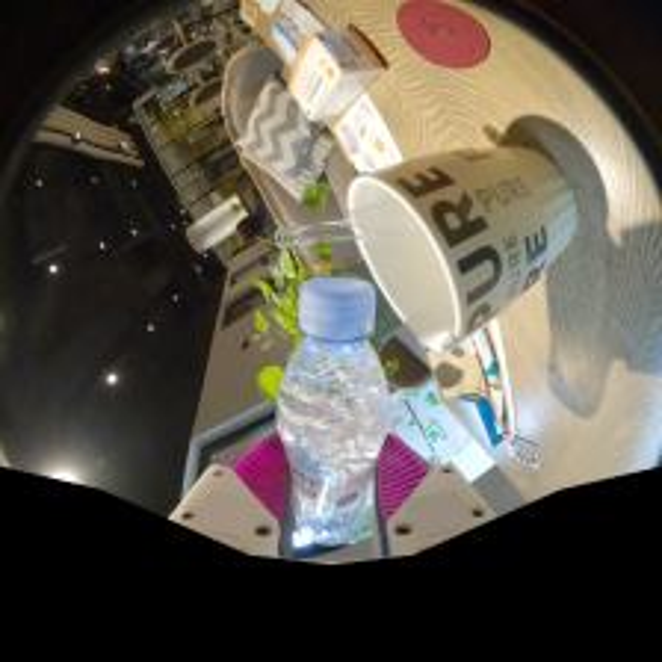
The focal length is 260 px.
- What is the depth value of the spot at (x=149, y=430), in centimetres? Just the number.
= 179
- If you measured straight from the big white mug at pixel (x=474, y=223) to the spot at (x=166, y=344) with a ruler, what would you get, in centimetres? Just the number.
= 359
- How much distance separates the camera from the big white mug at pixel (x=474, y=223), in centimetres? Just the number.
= 7
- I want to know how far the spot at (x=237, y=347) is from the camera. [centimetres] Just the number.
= 288
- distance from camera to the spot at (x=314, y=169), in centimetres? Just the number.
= 101
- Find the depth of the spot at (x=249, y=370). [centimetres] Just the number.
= 231
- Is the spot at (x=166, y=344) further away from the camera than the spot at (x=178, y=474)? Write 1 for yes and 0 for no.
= 1
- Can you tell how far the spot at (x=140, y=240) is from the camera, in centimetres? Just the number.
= 314
